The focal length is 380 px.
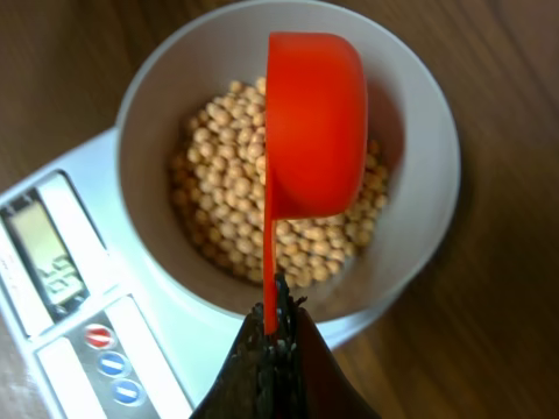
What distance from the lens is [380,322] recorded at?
203mm

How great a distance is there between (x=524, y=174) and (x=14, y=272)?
0.933 ft

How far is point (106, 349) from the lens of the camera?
0.17 meters

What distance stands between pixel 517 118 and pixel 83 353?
274mm

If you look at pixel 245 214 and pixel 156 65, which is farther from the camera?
pixel 245 214

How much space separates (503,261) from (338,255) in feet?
0.37

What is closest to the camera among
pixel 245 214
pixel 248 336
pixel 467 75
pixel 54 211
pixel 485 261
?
pixel 248 336

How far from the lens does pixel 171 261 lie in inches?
5.14

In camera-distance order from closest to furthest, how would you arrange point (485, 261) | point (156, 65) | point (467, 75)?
point (156, 65)
point (485, 261)
point (467, 75)

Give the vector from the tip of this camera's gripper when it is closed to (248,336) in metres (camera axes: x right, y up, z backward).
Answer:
(-0.003, 0.007, 0.014)

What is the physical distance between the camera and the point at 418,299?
206mm

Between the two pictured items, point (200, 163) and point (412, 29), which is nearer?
point (200, 163)

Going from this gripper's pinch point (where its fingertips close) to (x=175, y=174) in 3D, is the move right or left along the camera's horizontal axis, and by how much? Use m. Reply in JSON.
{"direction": "left", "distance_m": 0.042}

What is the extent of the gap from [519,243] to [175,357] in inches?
7.68

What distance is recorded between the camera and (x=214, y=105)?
6.58 inches

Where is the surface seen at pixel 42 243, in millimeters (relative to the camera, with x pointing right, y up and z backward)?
(-119, -17, -184)

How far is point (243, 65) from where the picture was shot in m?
0.16

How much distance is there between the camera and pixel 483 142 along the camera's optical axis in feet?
0.75

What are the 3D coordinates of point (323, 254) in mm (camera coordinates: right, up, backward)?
(18, -19, -162)

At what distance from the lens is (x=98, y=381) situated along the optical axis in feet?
0.57

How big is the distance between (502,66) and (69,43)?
27.1cm

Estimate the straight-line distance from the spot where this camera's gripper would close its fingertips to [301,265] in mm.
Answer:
67

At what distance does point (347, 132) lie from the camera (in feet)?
0.36

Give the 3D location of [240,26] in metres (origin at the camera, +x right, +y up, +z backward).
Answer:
(-0.015, 0.072, -0.146)

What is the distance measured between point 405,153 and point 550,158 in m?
0.13

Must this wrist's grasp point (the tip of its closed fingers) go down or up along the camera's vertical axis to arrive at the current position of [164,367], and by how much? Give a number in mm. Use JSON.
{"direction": "down", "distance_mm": 39}
